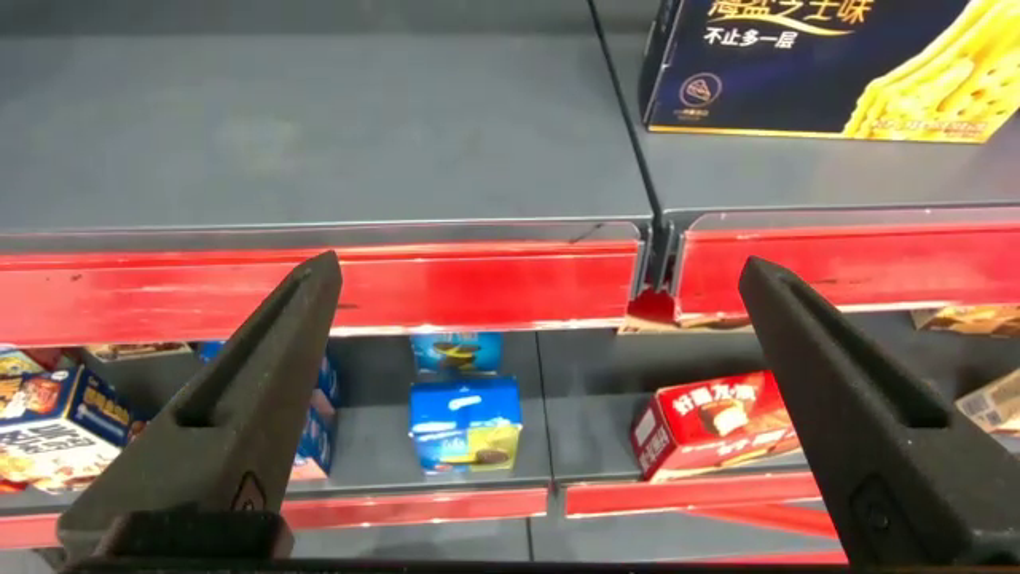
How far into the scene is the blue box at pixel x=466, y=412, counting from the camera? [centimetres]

Approximately 44.0 centimetres

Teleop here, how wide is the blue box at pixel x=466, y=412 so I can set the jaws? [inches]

Approximately 3.7 inches

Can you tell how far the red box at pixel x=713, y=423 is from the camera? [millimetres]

Approximately 456 millimetres

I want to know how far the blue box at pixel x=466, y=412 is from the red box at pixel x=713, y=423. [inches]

Approximately 8.5 inches

